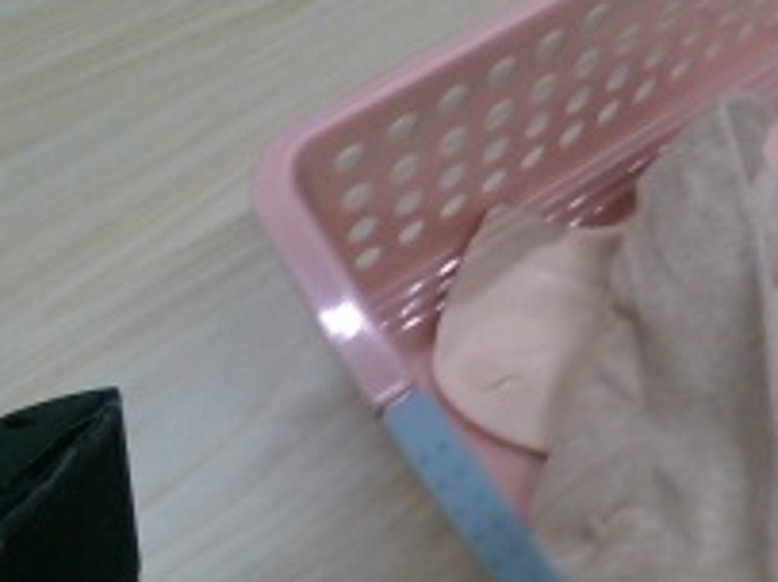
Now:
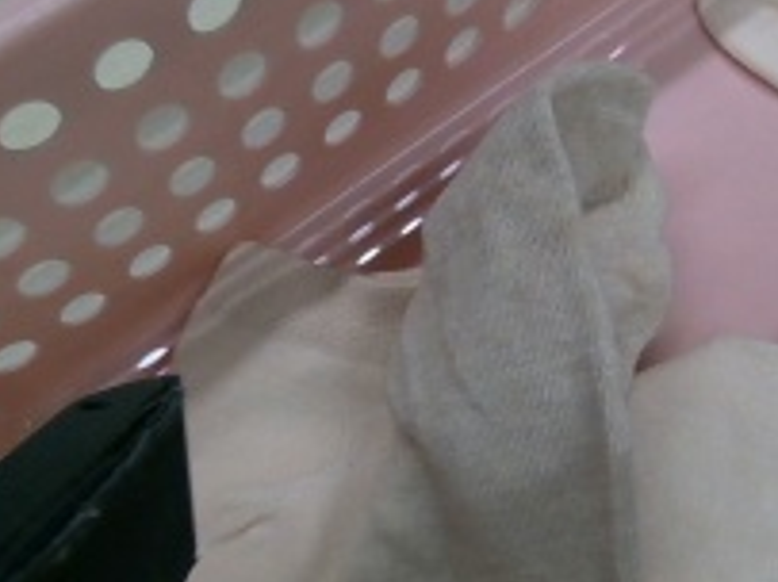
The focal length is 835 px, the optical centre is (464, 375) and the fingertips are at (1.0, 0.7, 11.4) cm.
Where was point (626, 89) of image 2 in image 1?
[760, 114]
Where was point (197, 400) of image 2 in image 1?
[465, 301]
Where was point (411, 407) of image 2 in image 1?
[632, 288]
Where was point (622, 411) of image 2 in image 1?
[770, 280]
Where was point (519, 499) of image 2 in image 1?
[700, 340]
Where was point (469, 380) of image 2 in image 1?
[673, 266]
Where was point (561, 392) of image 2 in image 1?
[732, 270]
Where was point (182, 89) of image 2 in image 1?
[516, 92]
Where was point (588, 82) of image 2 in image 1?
[743, 102]
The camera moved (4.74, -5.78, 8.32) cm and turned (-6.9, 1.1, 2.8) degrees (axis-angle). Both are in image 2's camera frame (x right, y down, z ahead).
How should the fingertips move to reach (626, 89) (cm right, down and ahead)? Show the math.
Match in image 1: (760, 114)
Lens distortion: small
Without the rotation = (760, 114) rotated by (6.9, -1.1, -2.8) degrees = (740, -14)
Shift in x = 740 - 626 = 114 px
Pixels from centre = 740 - 464 = 276 px
Depth = (focal length * move right - pixels from centre * move ahead) / shift = (835 * 4.74 - 276 * 8.32) / 114 = (3957.9 - 2296.32) / 114 = 1661.58 / 114 = 14.6 cm
Right of the camera = (x - centre x) * depth / focal length = (626 - 464) * 14.6 / 835 = 2.8 cm
Down from the camera = (y - centre y) * depth / focal length = (89 - 375) * 14.6 / 835 = -5.0 cm
From the fingertips = (right, down, depth) - fingertips = (2.8, -5.0, 14.6) - (1.0, 0.7, 11.4) = (1.8, -5.7, 3.2) cm
Between the fingers? no
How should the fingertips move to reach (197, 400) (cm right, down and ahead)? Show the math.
Match in image 1: (465, 301)
Lens distortion: small
Without the rotation = (465, 301) rotated by (6.9, -1.1, -2.8) degrees = (443, 199)
Shift in x = 443 - 197 = 246 px
Pixels from centre = 443 - 464 = -21 px
Depth = (focal length * move right - pixels from centre * move ahead) / shift = (835 * 4.74 - (-21) * 8.32) / 246 = (3957.9 - (-174.72)) / 246 = 4132.62 / 246 = 16.8 cm
Right of the camera = (x - centre x) * depth / focal length = (197 - 464) * 16.8 / 835 = -5.4 cm
Down from the camera = (y - centre y) * depth / focal length = (400 - 375) * 16.8 / 835 = 0.5 cm
From the fingertips = (right, down, depth) - fingertips = (-5.4, 0.5, 16.8) - (1.0, 0.7, 11.4) = (-6.4, -0.2, 5.4) cm
Between the fingers? no
